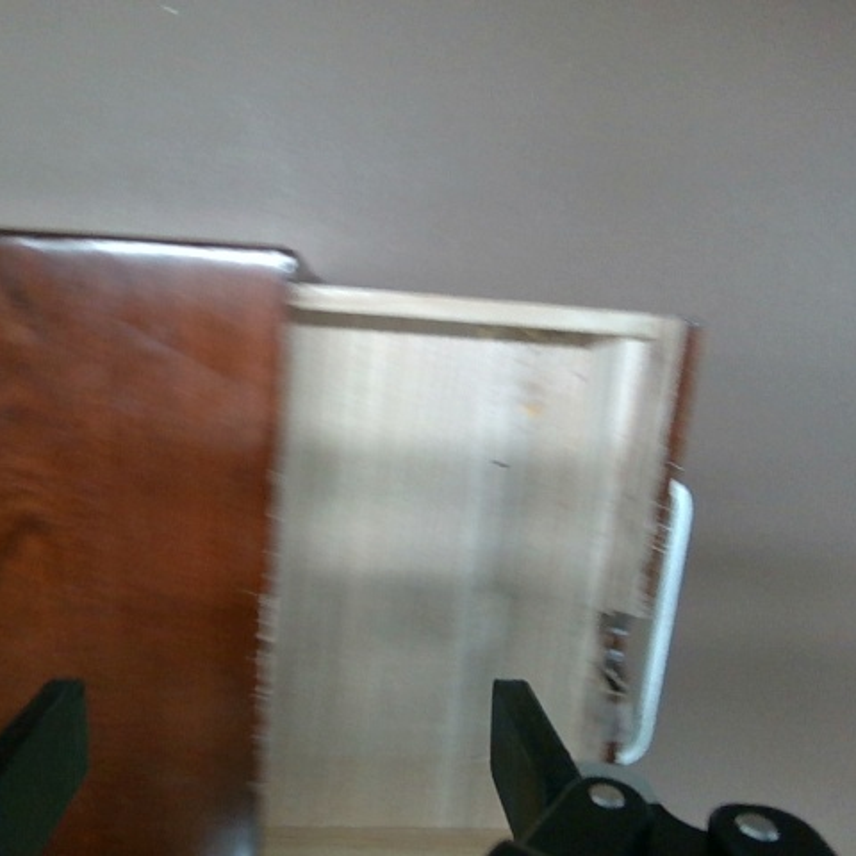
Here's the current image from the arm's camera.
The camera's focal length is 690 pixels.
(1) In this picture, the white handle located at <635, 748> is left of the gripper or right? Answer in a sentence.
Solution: To grasp the white handle located at <635, 748>, the jaws have to slide right.
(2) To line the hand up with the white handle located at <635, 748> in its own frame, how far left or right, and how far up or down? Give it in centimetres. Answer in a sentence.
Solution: The in-plane displacement from the gripper axis to the white handle located at <635, 748> amounts to 17.1 cm right and 12.2 cm down.
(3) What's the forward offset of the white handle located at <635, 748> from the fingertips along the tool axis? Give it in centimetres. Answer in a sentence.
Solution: Moving straight along its axis, the tool tip reaches the level of the white handle located at <635, 748> after 19.2 cm.
